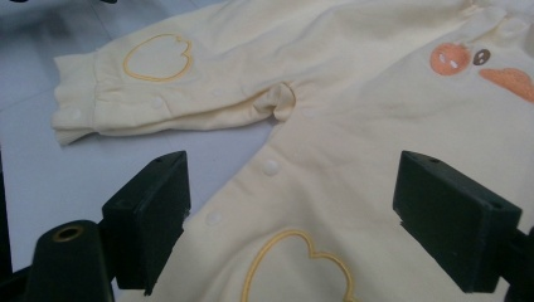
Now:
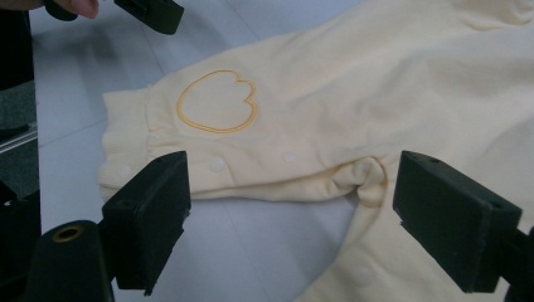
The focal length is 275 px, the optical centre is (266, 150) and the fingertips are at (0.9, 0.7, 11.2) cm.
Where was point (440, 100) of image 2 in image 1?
[345, 41]
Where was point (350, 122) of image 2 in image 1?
[270, 63]
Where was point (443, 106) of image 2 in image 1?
[348, 46]
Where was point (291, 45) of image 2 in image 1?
[224, 11]
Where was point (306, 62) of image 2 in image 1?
[236, 22]
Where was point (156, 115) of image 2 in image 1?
[103, 69]
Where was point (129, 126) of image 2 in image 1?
[79, 80]
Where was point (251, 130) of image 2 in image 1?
[186, 75]
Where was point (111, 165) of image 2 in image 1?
[64, 111]
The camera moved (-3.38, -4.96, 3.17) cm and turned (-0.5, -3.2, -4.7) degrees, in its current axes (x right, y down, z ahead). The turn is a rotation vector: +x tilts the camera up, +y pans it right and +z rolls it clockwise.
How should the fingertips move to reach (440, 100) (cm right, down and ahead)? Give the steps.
Same point in image 1: (345, 41)
Lens distortion: small
Corrected for the turn = (345, 41) rotated by (0.5, 3.2, 4.7) degrees = (371, 44)
Shift in x = 371 − 440 = -69 px
Pixels from centre = 371 − 266 = 105 px
Depth = (focal length × move right − pixels from centre × move ahead) ÷ shift = (275 × (-3.38) − 105 × 3.17) ÷ (-69) = (-929.5 − 332.85) ÷ (-69) = -1262.35 ÷ (-69) = 18.3 cm
Right of the camera = (x − centre x) × depth ÷ focal length = (440 − 266) × 18.3 ÷ 275 = 11.6 cm
Down from the camera = (y − centre y) × depth ÷ focal length = (100 − 150) × 18.3 ÷ 275 = -3.3 cm
From the fingertips = (right, down, depth) − fingertips = (11.6, -3.3, 18.3) − (0.9, 0.7, 11.2) = (10.7, -4.0, 7.1) cm
Between the fingers? no
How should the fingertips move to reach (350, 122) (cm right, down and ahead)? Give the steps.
Same point in image 1: (270, 63)
Lens distortion: small
Corrected for the turn = (270, 63) rotated by (0.5, 3.2, 4.7) degrees = (293, 61)
Shift in y = 61 − 122 = -61 px
Pixels from centre = 61 − 150 = -89 px
Depth = (focal length × move down − pixels from centre × move ahead) ÷ shift = (275 × (-4.96) − (-89) × 3.17) ÷ (-61) = (-1364 − (-282.13)) ÷ (-61) = -1081.87 ÷ (-61) = 17.7 cm
Right of the camera = (x − centre x) × depth ÷ focal length = (350 − 266) × 17.7 ÷ 275 = 5.4 cm
Down from the camera = (y − centre y) × depth ÷ focal length = (122 − 150) × 17.7 ÷ 275 = -1.8 cm
From the fingertips = (right, down, depth) − fingertips = (5.4, -1.8, 17.7) − (0.9, 0.7, 11.2) = (4.5, -2.5, 6.5) cm
Between the fingers? no
